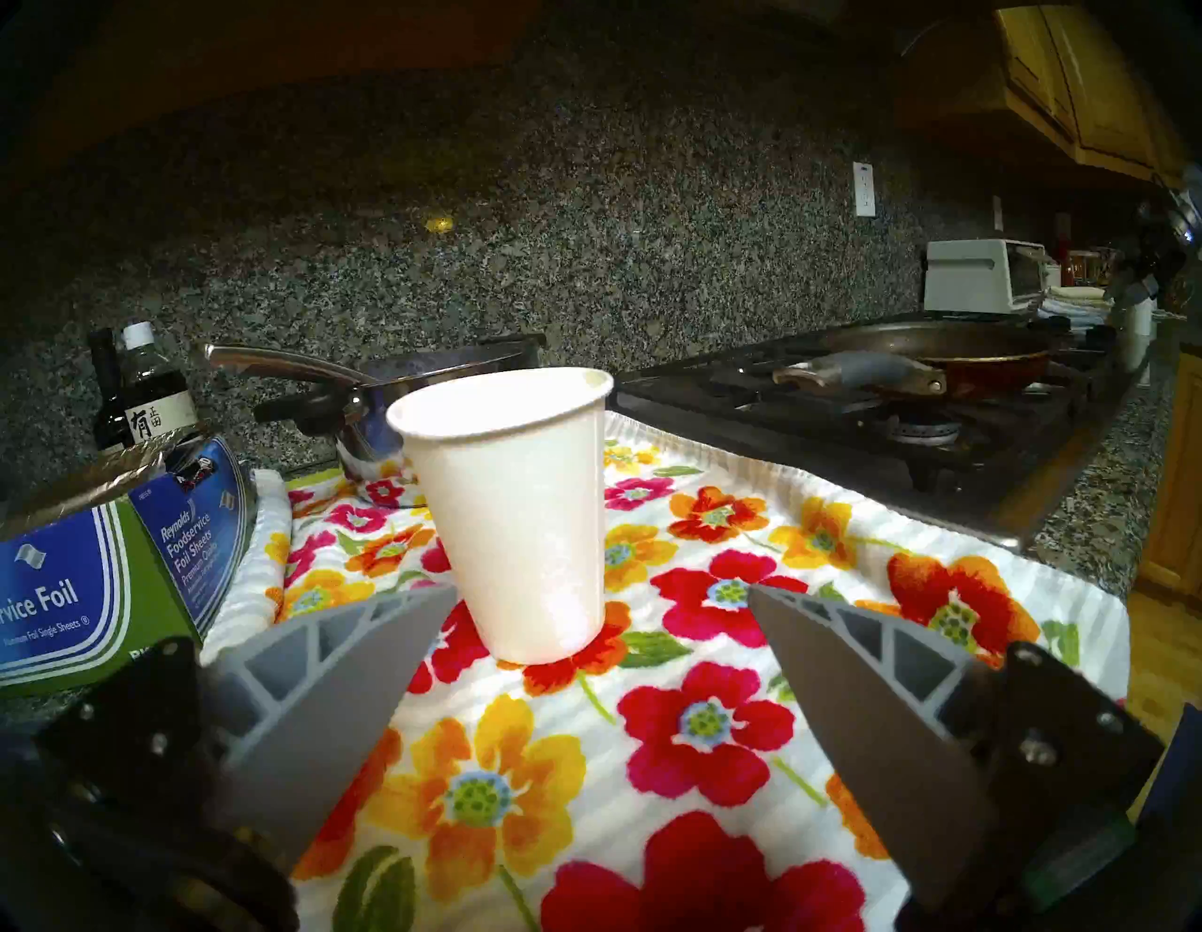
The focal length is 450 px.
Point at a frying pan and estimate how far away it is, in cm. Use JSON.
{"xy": [958, 361], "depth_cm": 29.5}
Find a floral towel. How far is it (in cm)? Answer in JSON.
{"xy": [644, 781], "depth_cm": 12.9}
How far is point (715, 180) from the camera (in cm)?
70.1
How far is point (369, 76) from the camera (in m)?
0.45
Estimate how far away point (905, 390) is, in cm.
30.7
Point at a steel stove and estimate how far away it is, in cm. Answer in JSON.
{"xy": [974, 467], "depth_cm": 23.3}
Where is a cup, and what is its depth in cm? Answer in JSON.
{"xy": [507, 448], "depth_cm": 13.7}
